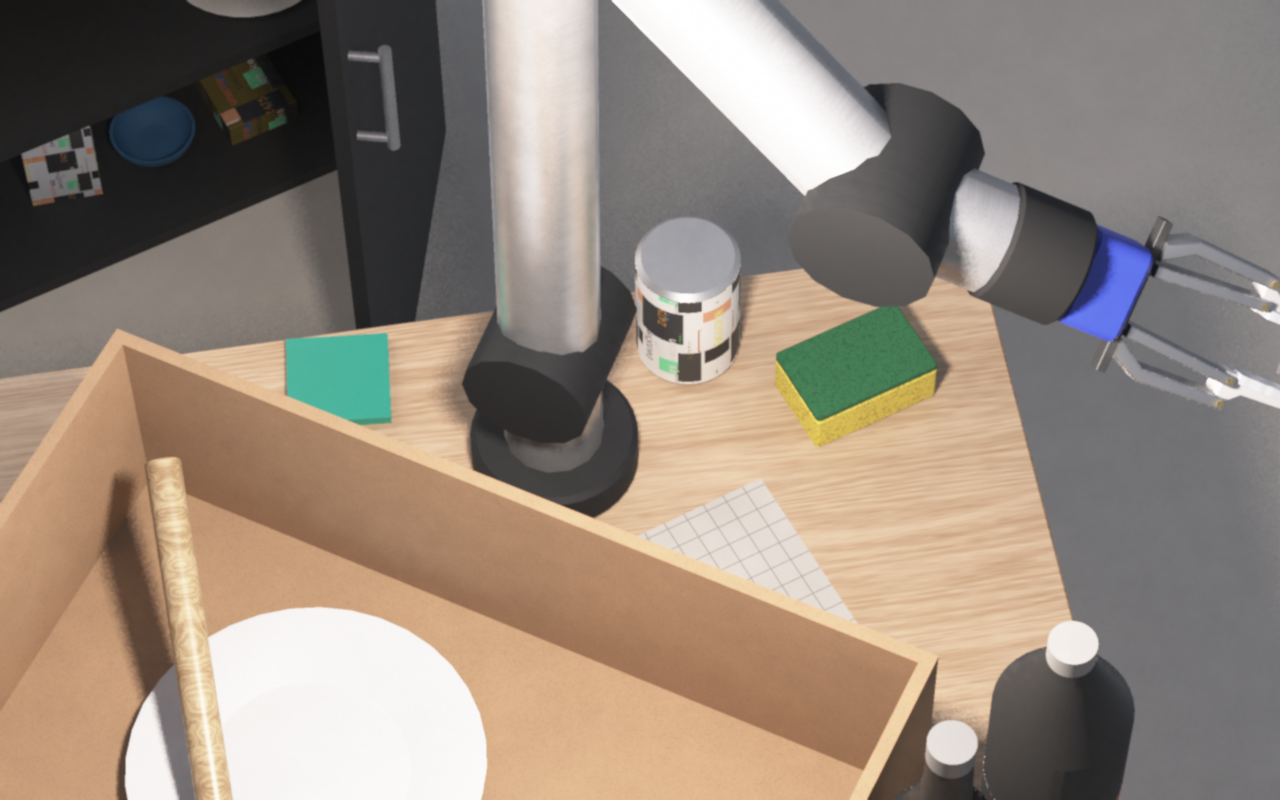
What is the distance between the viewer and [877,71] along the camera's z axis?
13.312 feet

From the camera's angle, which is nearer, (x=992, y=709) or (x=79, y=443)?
(x=992, y=709)

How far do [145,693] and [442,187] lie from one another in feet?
4.249

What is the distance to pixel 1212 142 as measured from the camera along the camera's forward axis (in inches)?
157.63

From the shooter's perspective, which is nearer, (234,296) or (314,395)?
(314,395)

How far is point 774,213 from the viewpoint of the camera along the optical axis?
396.0 centimetres

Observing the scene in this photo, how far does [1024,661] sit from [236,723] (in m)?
0.577

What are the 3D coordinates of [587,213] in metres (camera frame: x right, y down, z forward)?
(-0.034, -0.119, 2.591)

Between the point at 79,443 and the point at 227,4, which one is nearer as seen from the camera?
the point at 79,443

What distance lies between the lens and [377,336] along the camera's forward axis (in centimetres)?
291.9

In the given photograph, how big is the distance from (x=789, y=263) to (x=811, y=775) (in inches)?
49.83

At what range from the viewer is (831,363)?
9.396ft

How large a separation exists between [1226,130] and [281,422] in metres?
1.568

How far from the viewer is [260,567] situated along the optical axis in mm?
2816

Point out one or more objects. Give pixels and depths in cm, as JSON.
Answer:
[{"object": "can", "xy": [687, 300], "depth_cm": 281.3}, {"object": "sponge", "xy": [855, 374], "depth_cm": 285.8}]

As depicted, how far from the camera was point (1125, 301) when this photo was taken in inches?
94.80

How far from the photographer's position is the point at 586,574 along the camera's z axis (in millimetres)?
2681

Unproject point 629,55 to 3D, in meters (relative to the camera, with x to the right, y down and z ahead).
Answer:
(-0.011, -0.346, 4.072)
